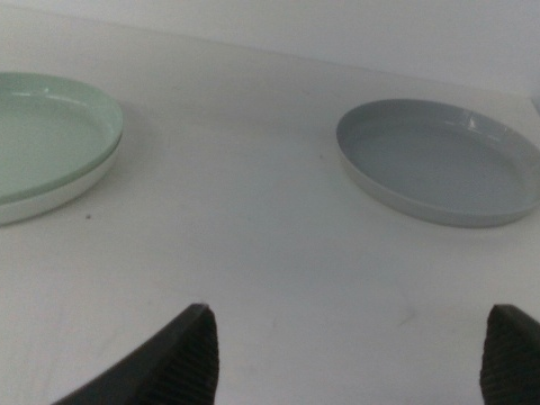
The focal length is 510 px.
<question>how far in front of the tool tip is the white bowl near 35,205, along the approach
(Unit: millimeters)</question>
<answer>203 mm</answer>
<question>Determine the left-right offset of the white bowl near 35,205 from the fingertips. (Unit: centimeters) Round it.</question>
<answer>19 cm left</answer>
